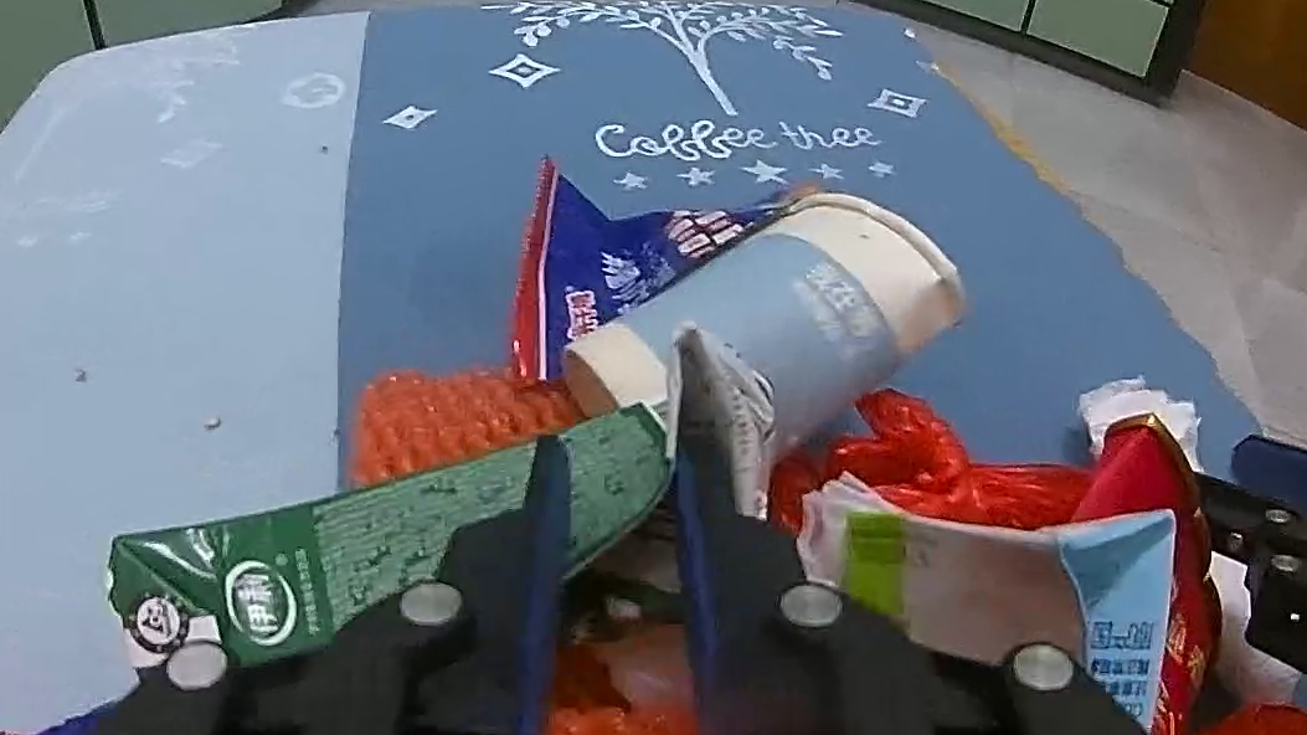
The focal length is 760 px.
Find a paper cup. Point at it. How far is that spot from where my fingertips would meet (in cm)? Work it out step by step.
Where the fingertips would meet: at (621, 477), depth ≈ 13.1 cm
Paper cup: at (826, 301), depth ≈ 15.2 cm
Ahead = object depth - fingertip depth = 15.2 - 13.1 = 2.1 cm
Right of the fingertips ≈ 4.2 cm
Down from the fingertips ≈ -3.0 cm
Total distance = sqrt(ahead^2 + right^2 + down^2) = sqrt(2.1^2 + 4.2^2 + (-3.0)^2) = 5.6 cm
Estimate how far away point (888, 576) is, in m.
0.11
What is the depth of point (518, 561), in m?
0.09
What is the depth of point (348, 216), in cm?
27.0
